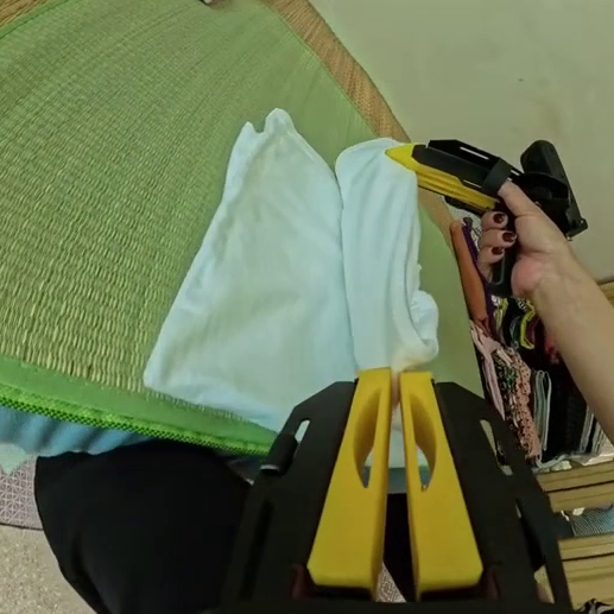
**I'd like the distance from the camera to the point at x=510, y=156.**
around 1.356 m

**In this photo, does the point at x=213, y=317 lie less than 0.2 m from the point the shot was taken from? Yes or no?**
no

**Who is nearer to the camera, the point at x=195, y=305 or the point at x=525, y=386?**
the point at x=195, y=305

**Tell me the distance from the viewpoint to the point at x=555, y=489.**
around 1.557 m

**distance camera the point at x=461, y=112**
around 1.245 m

